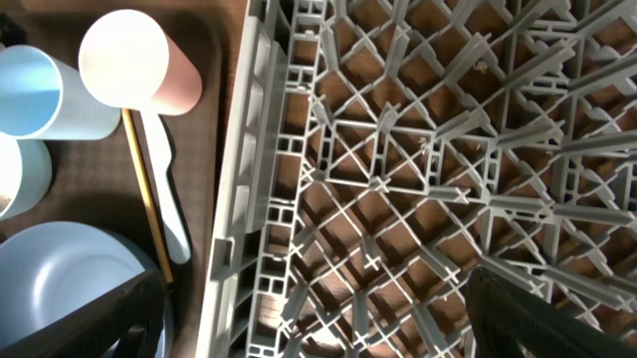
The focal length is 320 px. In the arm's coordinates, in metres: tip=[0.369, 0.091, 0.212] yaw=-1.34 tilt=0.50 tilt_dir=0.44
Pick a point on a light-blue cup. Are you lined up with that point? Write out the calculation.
Light-blue cup: at (32, 105)
Where the gripper would land: (342, 228)
Gap right in the image ~ -0.281 m
Gap up in the image ~ 0.110 m
Image right, in the arm's axes = (cos(yaw), sin(yaw)) = (cos(-1.34), sin(-1.34)) = (0.229, -0.973)
Image up, in the arm's axes = (-sin(yaw), cos(yaw)) = (0.973, 0.229)
Move = gap right * image right + gap up * image up = -0.281 * (0.229, -0.973) + 0.110 * (0.973, 0.229) = (0.043, 0.299) m
Target = tip + move = (0.369, 0.091) + (0.043, 0.299) = (0.412, 0.390) m
Distance to move = sqrt(0.043**2 + 0.299**2) = 0.302 m
Lined up (within 0.02 m)? 0.302 >= 0.02, so no
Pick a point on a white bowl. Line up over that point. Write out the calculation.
White bowl: at (25, 158)
Where the gripper would land: (342, 228)
Gap right in the image ~ -0.311 m
Gap up in the image ~ 0.065 m
Image right, in the arm's axes = (cos(yaw), sin(yaw)) = (cos(-1.34), sin(-1.34)) = (0.229, -0.973)
Image up, in the arm's axes = (-sin(yaw), cos(yaw)) = (0.973, 0.229)
Move = gap right * image right + gap up * image up = -0.311 * (0.229, -0.973) + 0.065 * (0.973, 0.229) = (-0.008, 0.317) m
Target = tip + move = (0.369, 0.091) + (-0.008, 0.317) = (0.361, 0.408) m
Distance to move = sqrt((-0.008)**2 + 0.317**2) = 0.317 m
Lined up before moving (within 0.02 m)? 0.317 >= 0.02, so no
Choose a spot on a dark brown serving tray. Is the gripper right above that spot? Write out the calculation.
Dark brown serving tray: at (94, 197)
Where the gripper would land: (342, 228)
Gap right in the image ~ -0.266 m
Gap up in the image ~ 0.028 m
Image right, in the arm's axes = (cos(yaw), sin(yaw)) = (cos(-1.34), sin(-1.34)) = (0.229, -0.973)
Image up, in the arm's axes = (-sin(yaw), cos(yaw)) = (0.973, 0.229)
Move = gap right * image right + gap up * image up = -0.266 * (0.229, -0.973) + 0.028 * (0.973, 0.229) = (-0.034, 0.265) m
Target = tip + move = (0.369, 0.091) + (-0.034, 0.265) = (0.335, 0.356) m
Distance to move = sqrt((-0.034)**2 + 0.265**2) = 0.267 m
Lined up (within 0.02 m)? 0.267 >= 0.02, so no
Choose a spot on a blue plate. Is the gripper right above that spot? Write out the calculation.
Blue plate: at (67, 260)
Where the gripper would land: (342, 228)
Gap right in the image ~ -0.285 m
Gap up in the image ~ -0.038 m
Image right, in the arm's axes = (cos(yaw), sin(yaw)) = (cos(-1.34), sin(-1.34)) = (0.229, -0.973)
Image up, in the arm's axes = (-sin(yaw), cos(yaw)) = (0.973, 0.229)
Move = gap right * image right + gap up * image up = -0.285 * (0.229, -0.973) + (-0.038) * (0.973, 0.229) = (-0.102, 0.269) m
Target = tip + move = (0.369, 0.091) + (-0.102, 0.269) = (0.267, 0.360) m
Distance to move = sqrt((-0.102)**2 + 0.269**2) = 0.288 m
Lined up (within 0.02 m)? 0.288 >= 0.02, so no
